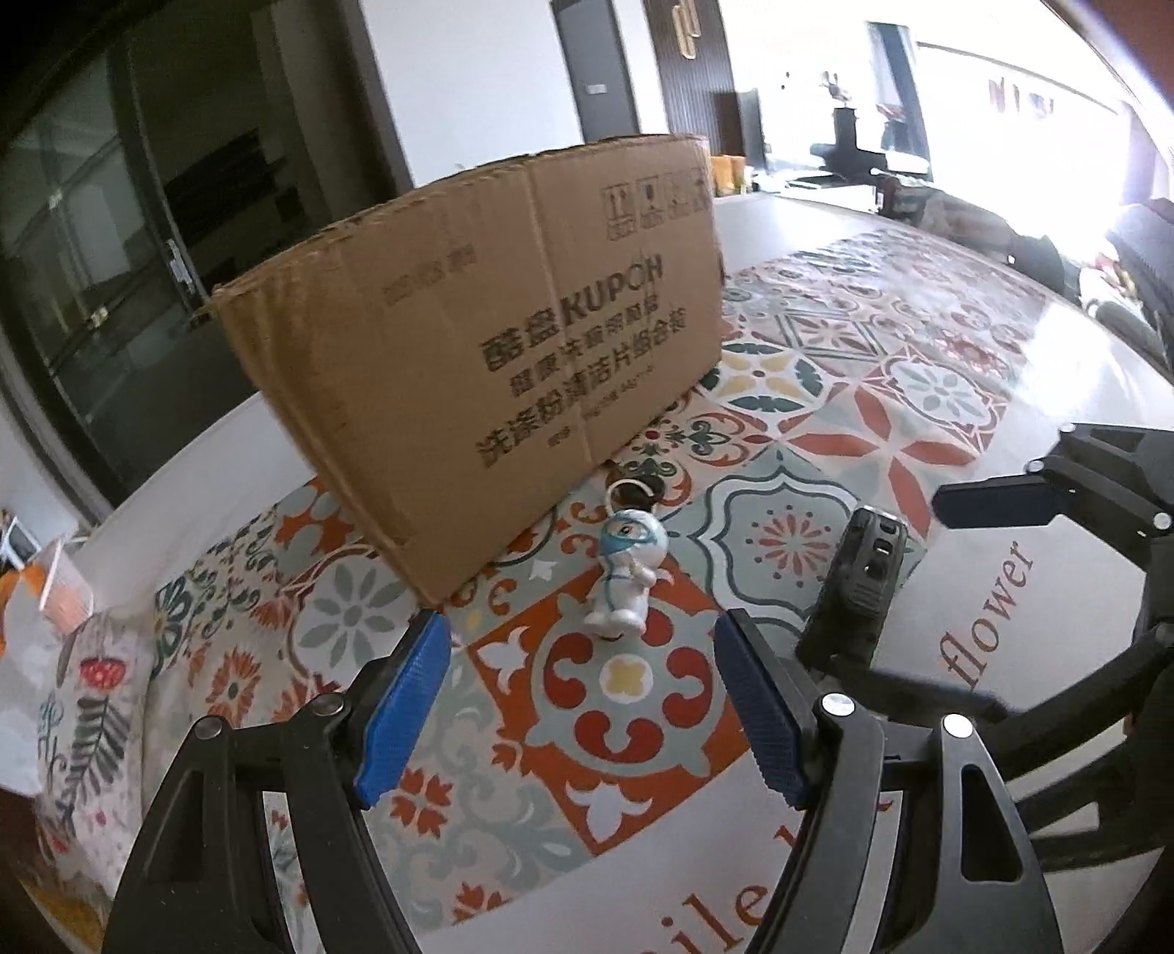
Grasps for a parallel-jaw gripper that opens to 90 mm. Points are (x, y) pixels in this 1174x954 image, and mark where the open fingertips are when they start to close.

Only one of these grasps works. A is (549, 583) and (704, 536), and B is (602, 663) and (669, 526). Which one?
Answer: B

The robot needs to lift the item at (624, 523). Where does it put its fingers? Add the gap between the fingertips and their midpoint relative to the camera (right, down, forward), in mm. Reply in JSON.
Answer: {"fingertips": [[552, 638], [690, 533]], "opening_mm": 73, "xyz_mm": [18, 34, 178]}

